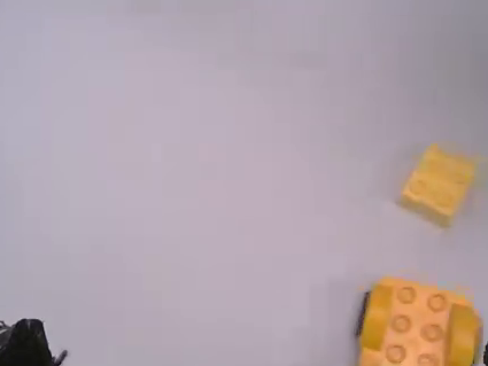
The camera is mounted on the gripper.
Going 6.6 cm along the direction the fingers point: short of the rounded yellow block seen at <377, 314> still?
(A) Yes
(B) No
(A) Yes
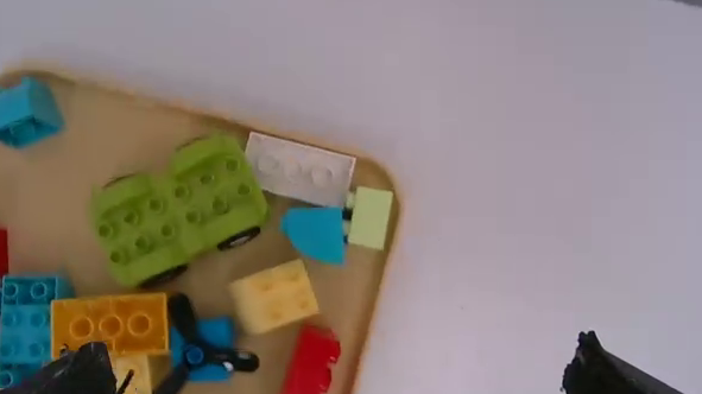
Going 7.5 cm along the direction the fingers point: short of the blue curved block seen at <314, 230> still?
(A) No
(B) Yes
(B) Yes
